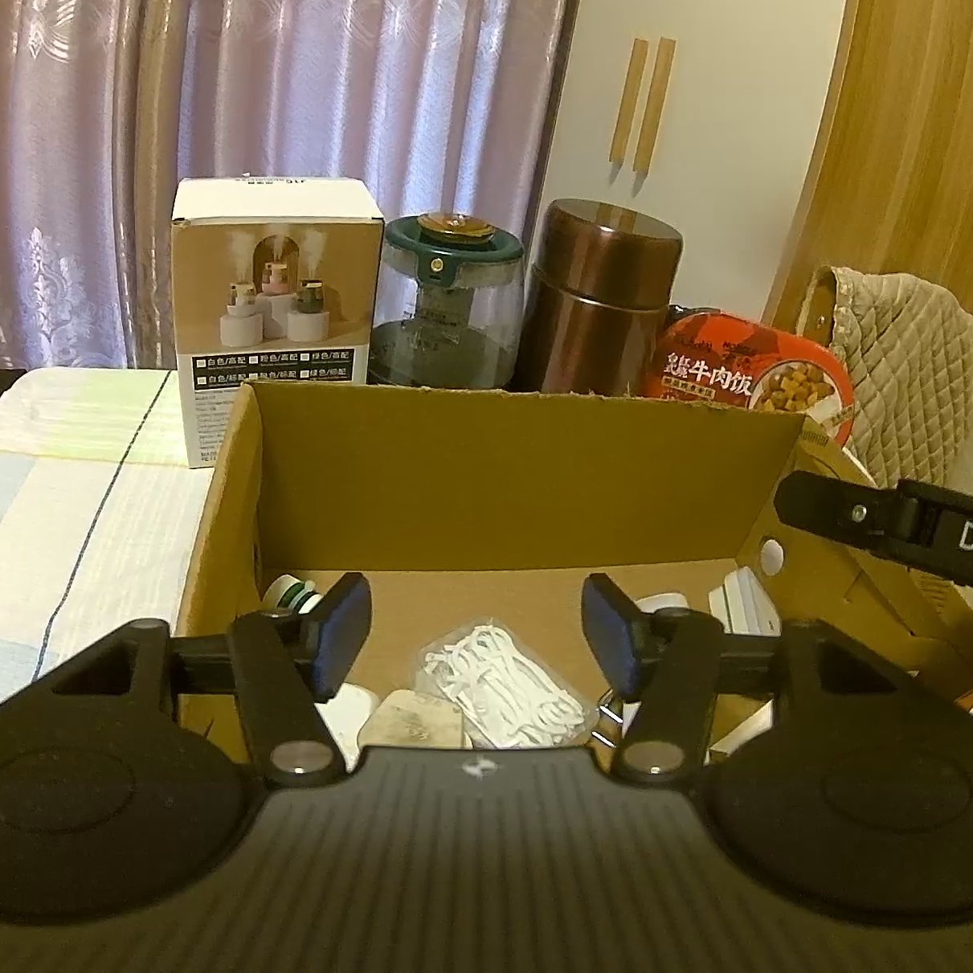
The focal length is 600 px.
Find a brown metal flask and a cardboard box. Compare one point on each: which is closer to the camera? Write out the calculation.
Brown metal flask: at (603, 275), depth: about 41.5 cm
Cardboard box: at (322, 227), depth: about 33.5 cm
Comparison: 33.5 < 41.5
Closer: cardboard box
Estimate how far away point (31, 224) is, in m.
1.012
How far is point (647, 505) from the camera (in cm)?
35.7
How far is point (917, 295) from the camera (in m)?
0.558
